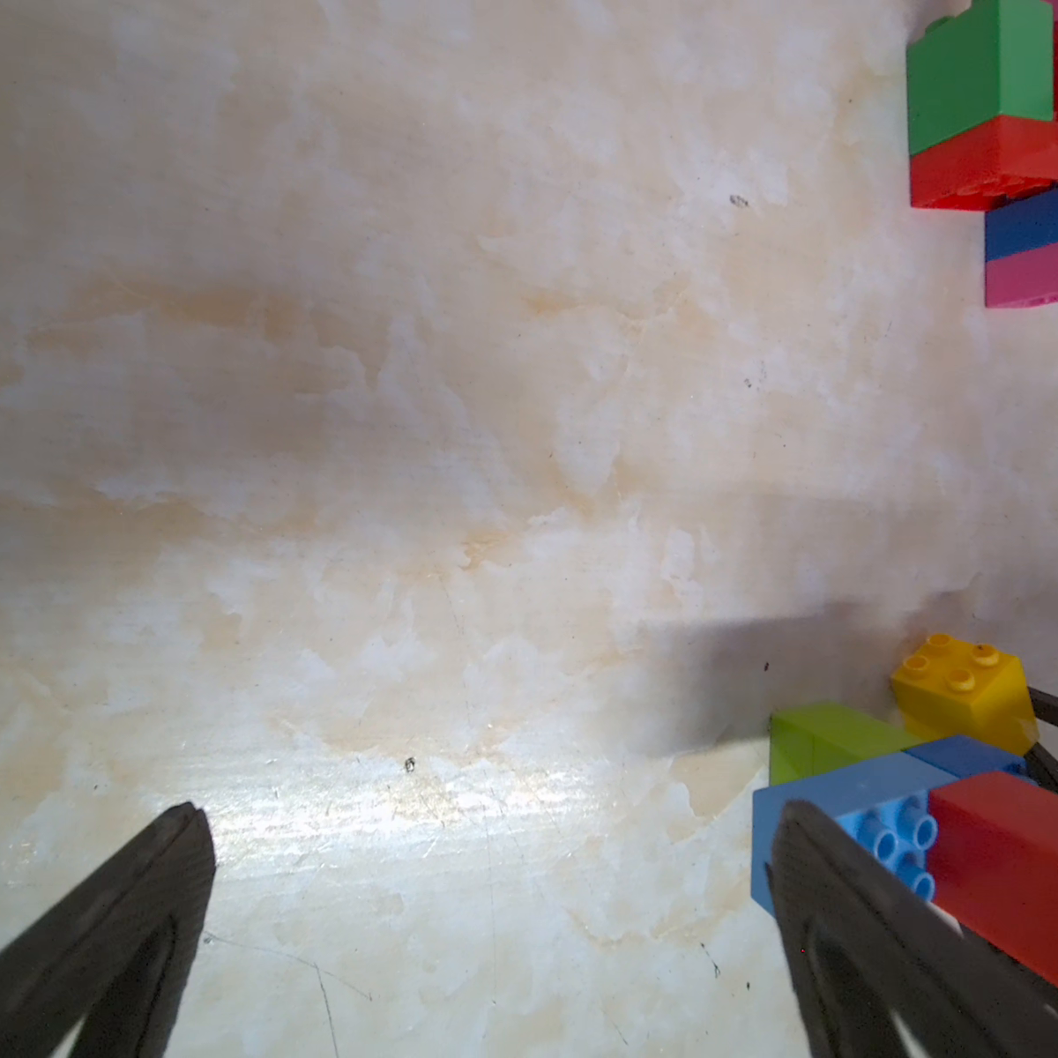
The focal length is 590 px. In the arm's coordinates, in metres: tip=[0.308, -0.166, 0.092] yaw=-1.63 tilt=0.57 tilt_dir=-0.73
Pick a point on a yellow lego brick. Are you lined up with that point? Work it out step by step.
Yellow lego brick: pixel (960, 689)
Spot straight below the gripper: (378, 685)
Error right in the picture: about 0.222 m
Error up in the picture: about -0.022 m
Picture right, in the arm's axes = (cos(yaw), sin(yaw)) = (cos(-1.63), sin(-1.63)) = (-0.059, -0.998)
Picture up, in the arm's axes = (-sin(yaw), cos(yaw)) = (0.998, -0.059)
Move = error right * picture right + error up * picture up = 0.222 * (-0.059, -0.998) + (-0.022) * (0.998, -0.059) = (-0.035, -0.220) m
Target = tip + move = (0.308, -0.166) + (-0.035, -0.220) = (0.273, -0.386) m
Length of the move = sqrt((-0.035)^2 + (-0.220)^2) = 0.223 m
Lined up (within 0.02 m)? 0.223 >= 0.02, so no
